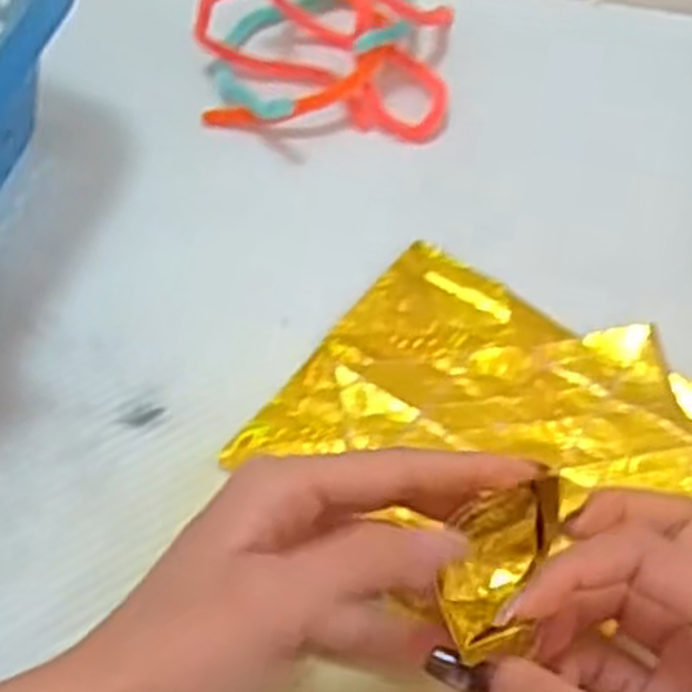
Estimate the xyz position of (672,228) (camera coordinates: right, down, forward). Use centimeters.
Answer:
(14.7, -5.2, 45.6)

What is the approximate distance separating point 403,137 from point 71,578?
0.253 metres

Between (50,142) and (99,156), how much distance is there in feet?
0.070

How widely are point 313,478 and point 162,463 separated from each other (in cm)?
10.1

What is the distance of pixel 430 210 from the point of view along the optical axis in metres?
0.462

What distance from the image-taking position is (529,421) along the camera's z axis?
1.260 feet

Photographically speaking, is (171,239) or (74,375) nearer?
(74,375)

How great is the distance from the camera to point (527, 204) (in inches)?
18.33

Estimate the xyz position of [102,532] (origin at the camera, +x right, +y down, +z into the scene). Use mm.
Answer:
(-87, 66, 356)

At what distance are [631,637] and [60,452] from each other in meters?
0.211

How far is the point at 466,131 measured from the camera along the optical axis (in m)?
0.480

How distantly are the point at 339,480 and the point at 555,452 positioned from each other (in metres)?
0.116

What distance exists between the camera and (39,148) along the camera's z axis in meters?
0.445

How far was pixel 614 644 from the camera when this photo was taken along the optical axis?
31.6cm

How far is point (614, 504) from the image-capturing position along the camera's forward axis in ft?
1.037

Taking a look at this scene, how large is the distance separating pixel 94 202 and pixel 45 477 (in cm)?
13.1

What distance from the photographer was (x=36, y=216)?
0.430 meters

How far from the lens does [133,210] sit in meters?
0.439

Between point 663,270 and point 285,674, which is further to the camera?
point 663,270

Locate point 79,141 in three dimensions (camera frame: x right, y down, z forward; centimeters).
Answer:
(-11.7, -9.0, 45.2)

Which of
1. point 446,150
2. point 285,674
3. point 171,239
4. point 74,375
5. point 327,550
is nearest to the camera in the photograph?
point 327,550

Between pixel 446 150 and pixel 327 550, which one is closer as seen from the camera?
pixel 327 550

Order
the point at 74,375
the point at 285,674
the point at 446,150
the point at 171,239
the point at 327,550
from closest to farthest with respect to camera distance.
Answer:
1. the point at 327,550
2. the point at 285,674
3. the point at 74,375
4. the point at 171,239
5. the point at 446,150
